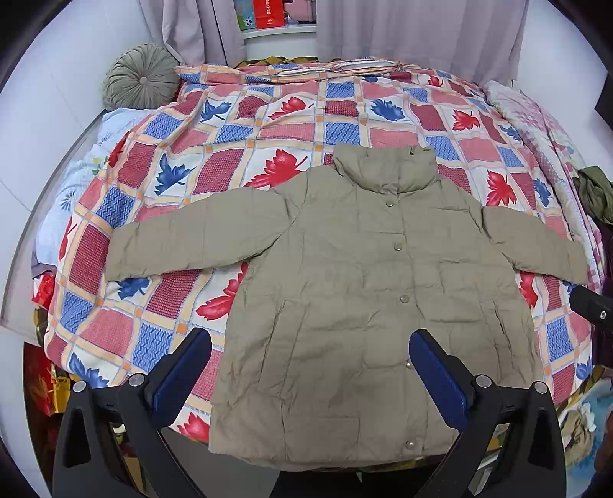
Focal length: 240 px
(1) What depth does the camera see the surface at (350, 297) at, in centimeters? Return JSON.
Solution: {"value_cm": 35.4}
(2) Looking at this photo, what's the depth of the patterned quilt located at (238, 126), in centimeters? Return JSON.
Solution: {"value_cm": 56.4}
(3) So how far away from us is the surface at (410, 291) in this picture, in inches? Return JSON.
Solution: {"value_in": 14.2}
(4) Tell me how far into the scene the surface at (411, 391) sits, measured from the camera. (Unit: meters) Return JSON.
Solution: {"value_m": 0.270}
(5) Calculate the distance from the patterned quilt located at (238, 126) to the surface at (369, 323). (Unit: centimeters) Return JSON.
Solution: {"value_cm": 59.5}
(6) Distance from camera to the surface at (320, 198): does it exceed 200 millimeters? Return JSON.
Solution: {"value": true}
